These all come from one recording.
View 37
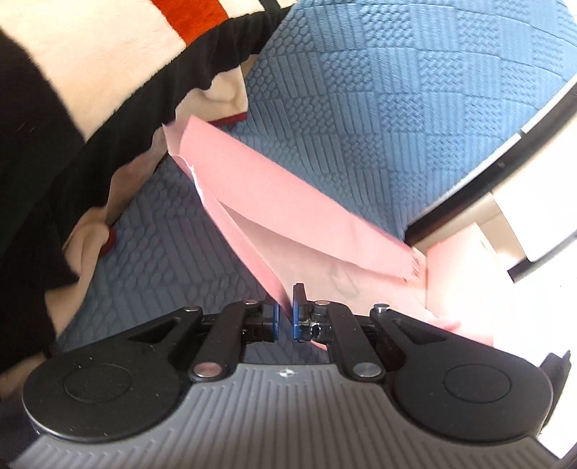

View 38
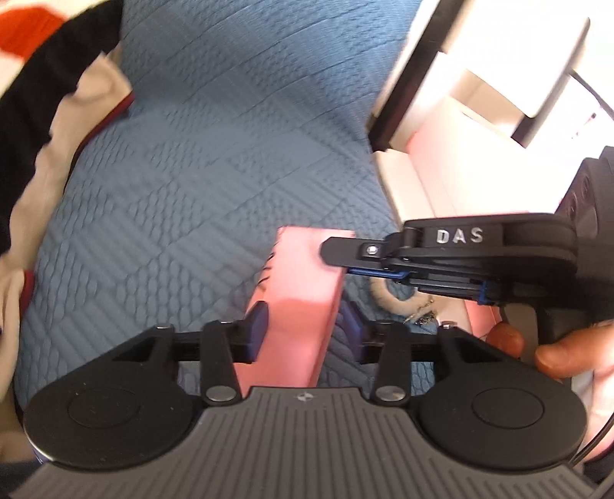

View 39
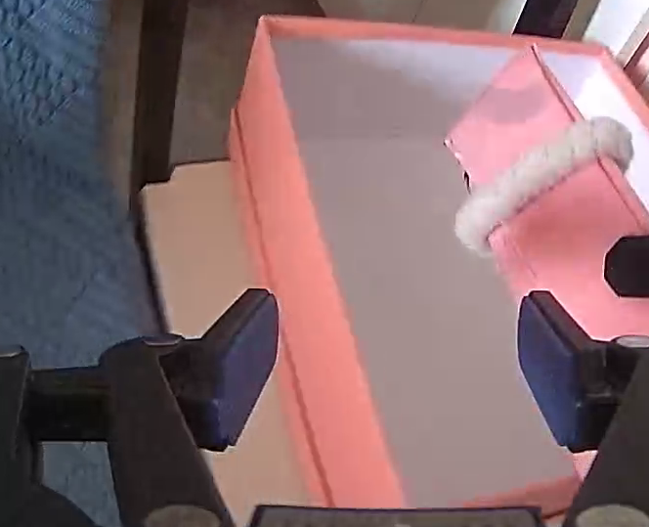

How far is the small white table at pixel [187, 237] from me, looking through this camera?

484 mm.

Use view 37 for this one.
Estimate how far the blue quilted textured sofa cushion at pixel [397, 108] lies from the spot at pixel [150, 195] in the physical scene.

336 mm.

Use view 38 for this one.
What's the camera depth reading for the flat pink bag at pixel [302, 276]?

158 mm.

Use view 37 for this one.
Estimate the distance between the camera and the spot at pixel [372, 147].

379 mm.

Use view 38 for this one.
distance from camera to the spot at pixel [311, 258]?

163 mm.

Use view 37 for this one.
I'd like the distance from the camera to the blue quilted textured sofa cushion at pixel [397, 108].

330 mm.

